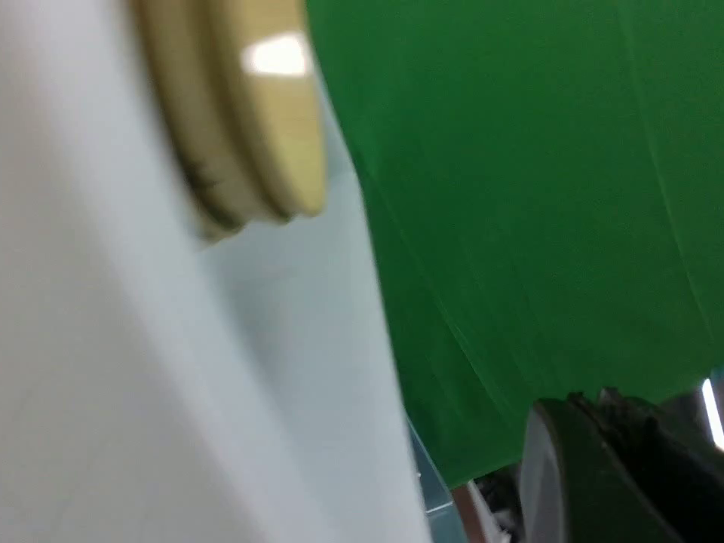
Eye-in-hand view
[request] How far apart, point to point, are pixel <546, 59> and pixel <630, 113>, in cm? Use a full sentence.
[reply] Going straight from pixel <546, 59> to pixel <630, 113> covers 8.1 cm.
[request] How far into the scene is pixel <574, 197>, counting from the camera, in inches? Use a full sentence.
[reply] From where the picture was taken, pixel <574, 197> is about 22.4 in away.
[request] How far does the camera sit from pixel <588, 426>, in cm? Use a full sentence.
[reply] The z-distance from the camera to pixel <588, 426> is 10.5 cm.
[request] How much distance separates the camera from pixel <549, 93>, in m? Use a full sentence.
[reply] The distance between the lens and pixel <549, 93> is 0.529 m.
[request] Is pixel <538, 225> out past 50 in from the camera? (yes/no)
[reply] no
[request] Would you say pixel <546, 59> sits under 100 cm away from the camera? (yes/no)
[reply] yes
